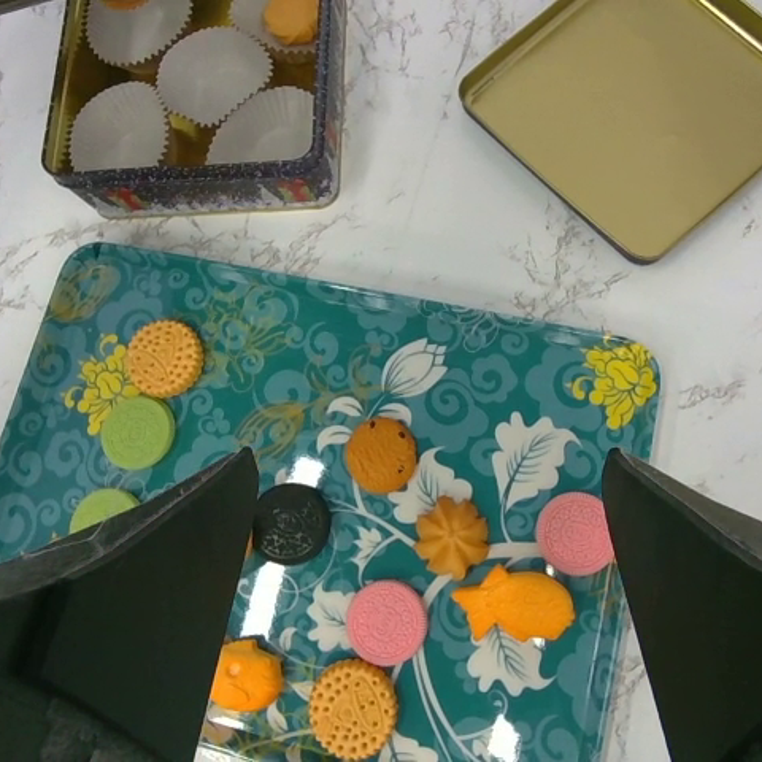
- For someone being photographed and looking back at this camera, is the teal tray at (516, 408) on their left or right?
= left
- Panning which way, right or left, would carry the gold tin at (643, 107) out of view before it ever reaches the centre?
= left
